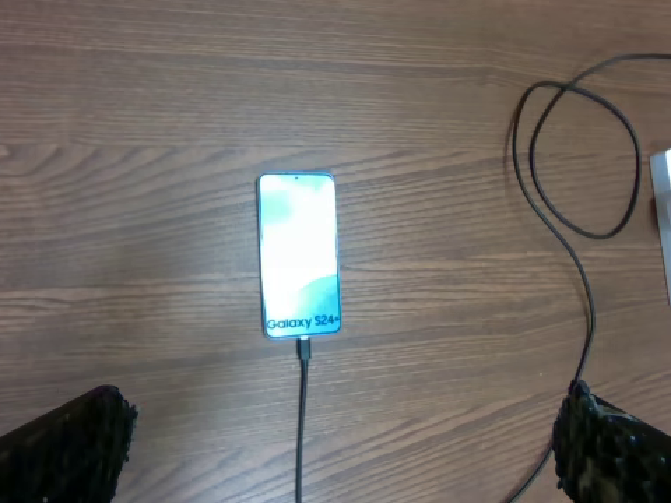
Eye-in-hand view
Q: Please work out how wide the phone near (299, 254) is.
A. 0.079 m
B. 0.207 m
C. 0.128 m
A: A
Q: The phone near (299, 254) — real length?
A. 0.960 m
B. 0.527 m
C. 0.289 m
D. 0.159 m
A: D
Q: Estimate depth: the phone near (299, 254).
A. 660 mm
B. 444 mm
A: B
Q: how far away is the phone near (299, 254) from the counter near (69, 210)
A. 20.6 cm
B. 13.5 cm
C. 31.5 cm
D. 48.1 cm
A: A
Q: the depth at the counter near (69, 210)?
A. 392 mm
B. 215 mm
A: A
